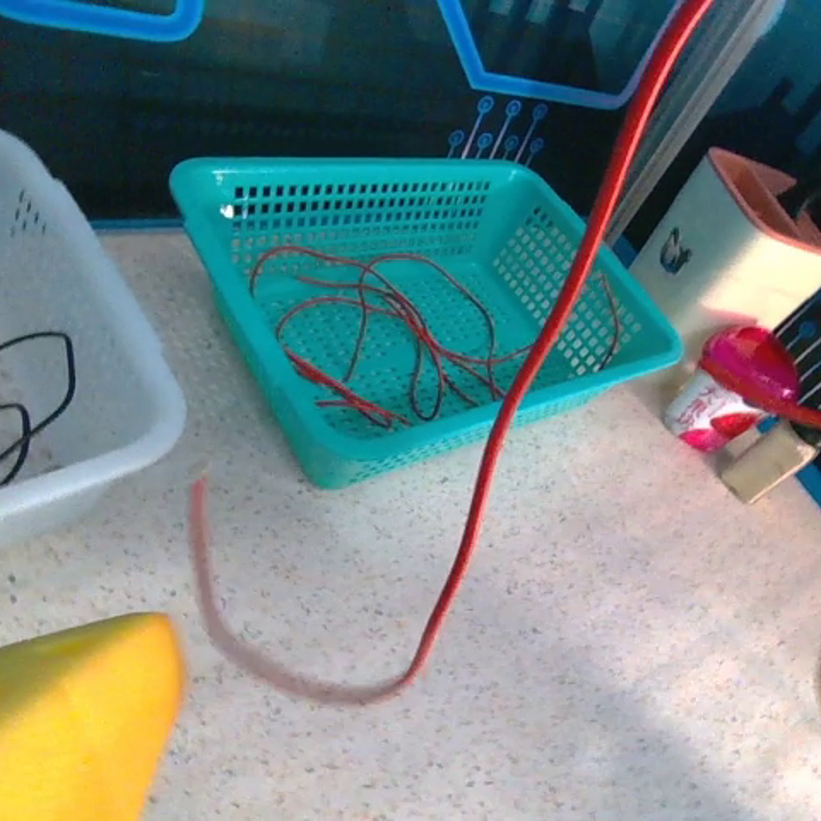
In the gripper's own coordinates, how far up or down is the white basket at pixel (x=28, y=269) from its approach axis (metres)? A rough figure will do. You'd move 0.03 metres down.
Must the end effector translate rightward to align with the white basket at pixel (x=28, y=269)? No
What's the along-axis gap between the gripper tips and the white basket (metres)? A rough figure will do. Still 0.32 metres.
